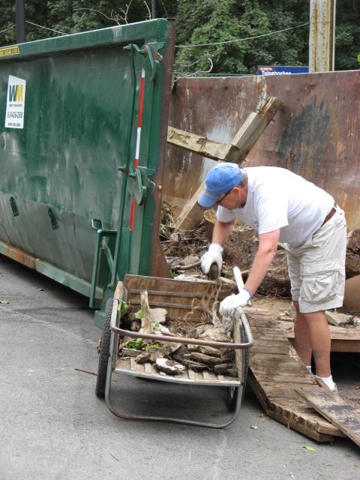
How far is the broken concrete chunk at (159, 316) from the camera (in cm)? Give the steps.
Edges: (150, 313), (167, 313)
Actual span ~ 11.3 cm
Span in pixels = 167 - 150 = 17 px
Focal length ~ 770 px
Depth = focal length * actual span / span in pixels = 770 * 11.3 / 17 = 511.8 cm
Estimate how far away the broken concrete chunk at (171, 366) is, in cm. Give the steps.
Edges: (155, 362), (184, 372)
Actual span ~ 17.0 cm
Span in pixels = sqrt((184 - 155)**2 + (372 - 362)**2) = 31 px
Depth = focal length * actual span / span in pixels = 770 * 17.0 / 31 = 422.3 cm
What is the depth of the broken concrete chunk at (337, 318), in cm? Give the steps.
Edges: (325, 316), (353, 322)
Actual span ~ 20.0 cm
Span in pixels = sqrt((353 - 325)**2 + (322 - 316)**2) = 29 px
Depth = focal length * actual span / span in pixels = 770 * 20.0 / 29 = 531.0 cm
